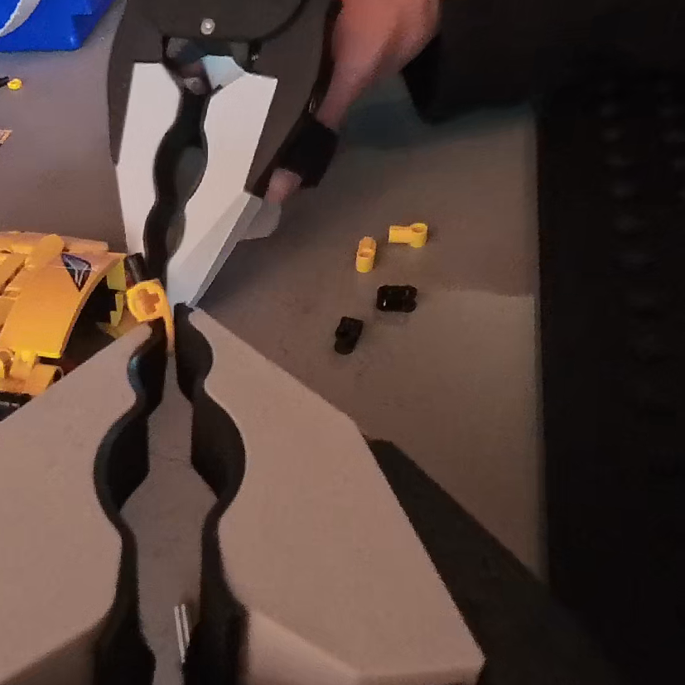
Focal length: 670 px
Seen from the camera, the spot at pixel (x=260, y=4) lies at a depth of 24.4 cm.
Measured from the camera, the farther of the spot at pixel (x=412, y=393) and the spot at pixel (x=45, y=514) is the spot at pixel (x=412, y=393).
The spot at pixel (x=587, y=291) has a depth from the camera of 27.3 cm.
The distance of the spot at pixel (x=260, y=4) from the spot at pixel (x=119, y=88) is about 6.5 cm.
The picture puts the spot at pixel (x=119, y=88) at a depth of 26.4 cm.
